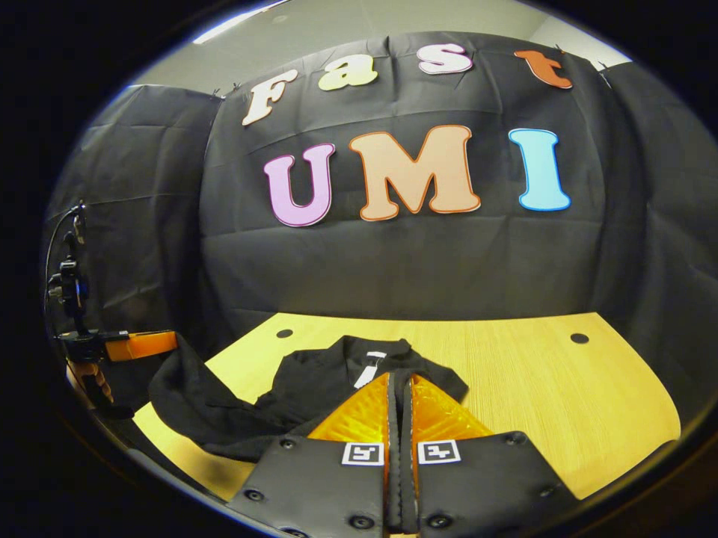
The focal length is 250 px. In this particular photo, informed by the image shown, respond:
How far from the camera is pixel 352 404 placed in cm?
10.0

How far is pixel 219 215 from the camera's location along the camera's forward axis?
0.931 meters

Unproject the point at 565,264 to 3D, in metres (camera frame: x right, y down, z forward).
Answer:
(0.593, -0.036, 0.535)

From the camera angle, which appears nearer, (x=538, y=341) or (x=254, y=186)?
(x=538, y=341)

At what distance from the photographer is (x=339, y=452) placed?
0.059m

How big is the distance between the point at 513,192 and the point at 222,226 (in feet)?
3.541

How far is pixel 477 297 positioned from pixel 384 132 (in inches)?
24.89

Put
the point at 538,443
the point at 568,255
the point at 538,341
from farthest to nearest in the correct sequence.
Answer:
1. the point at 568,255
2. the point at 538,341
3. the point at 538,443

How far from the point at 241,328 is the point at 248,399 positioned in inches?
28.78

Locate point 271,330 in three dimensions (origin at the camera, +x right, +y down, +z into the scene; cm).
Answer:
(-29.7, 22.2, 75.8)

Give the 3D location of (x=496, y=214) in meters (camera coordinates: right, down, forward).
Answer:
(0.372, -0.184, 0.590)

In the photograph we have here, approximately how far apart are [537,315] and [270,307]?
3.182 ft

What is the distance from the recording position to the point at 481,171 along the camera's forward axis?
0.578 metres

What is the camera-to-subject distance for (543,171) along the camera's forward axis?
1.664ft

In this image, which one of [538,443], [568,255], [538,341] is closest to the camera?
[538,443]

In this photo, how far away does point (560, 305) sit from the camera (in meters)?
0.559

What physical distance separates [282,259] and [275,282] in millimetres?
107

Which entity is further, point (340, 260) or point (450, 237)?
point (340, 260)

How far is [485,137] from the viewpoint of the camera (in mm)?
549

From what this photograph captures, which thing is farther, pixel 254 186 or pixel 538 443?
pixel 254 186

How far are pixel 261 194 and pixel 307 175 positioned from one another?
20.6 centimetres

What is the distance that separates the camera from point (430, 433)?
0.071 m

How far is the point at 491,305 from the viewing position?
2.122 ft
